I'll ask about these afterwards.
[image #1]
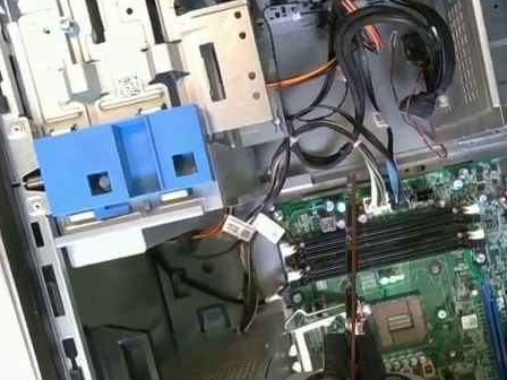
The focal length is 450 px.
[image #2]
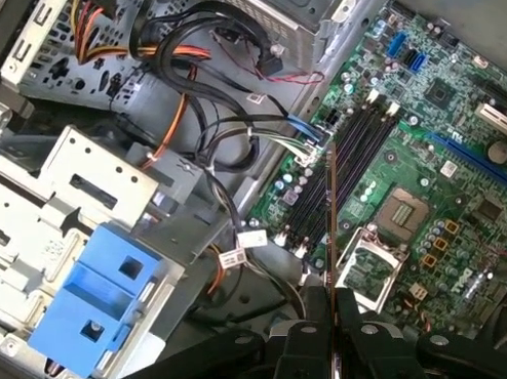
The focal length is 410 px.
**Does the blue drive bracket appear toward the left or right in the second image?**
Left.

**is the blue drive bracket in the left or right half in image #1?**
Left.

